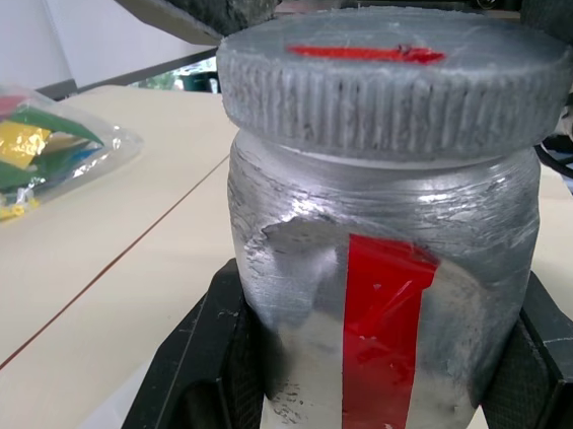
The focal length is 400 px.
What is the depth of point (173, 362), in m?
0.06
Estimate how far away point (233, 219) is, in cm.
6.6
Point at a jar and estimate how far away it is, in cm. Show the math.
Position in the image: (380, 318)
Endpoints: (234, 239), (534, 239)
Apparent size = 534 - 234 = 300 px
True size ≈ 4.7 cm
Depth = focal length * true size / apparent size = 400 * 4.7 / 300 = 6.3 cm
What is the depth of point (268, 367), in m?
0.07
